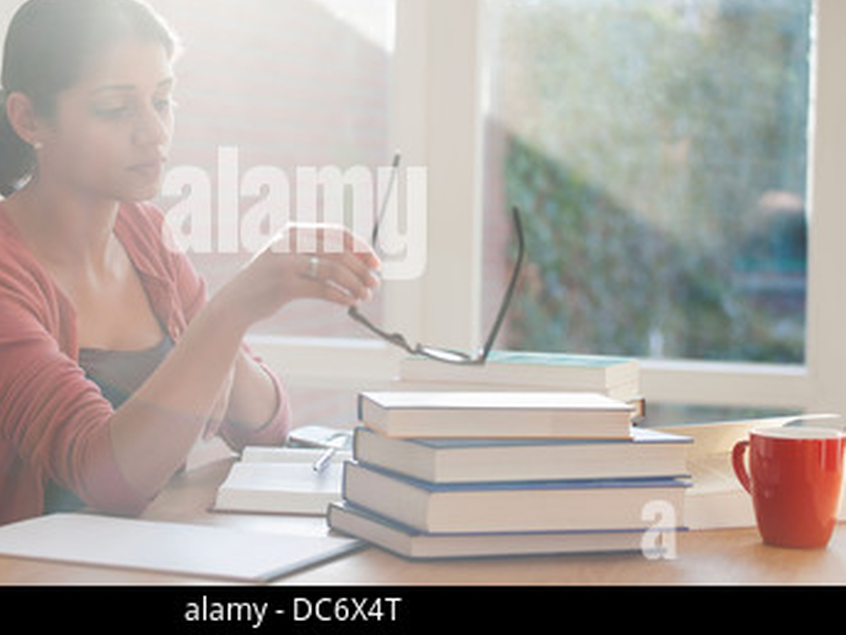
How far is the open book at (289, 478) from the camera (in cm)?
192.3
